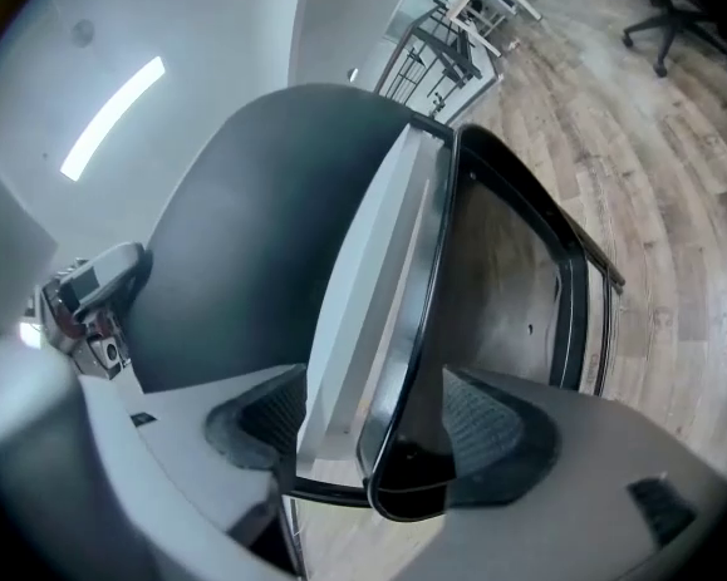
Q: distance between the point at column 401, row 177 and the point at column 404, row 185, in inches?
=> approx 0.4 in
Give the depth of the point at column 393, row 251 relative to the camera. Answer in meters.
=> 0.219 m from the camera.
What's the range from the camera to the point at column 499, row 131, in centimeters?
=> Looks like 94.4 cm.
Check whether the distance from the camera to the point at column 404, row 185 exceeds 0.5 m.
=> Nope.
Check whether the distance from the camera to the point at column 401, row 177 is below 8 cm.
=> Nope.
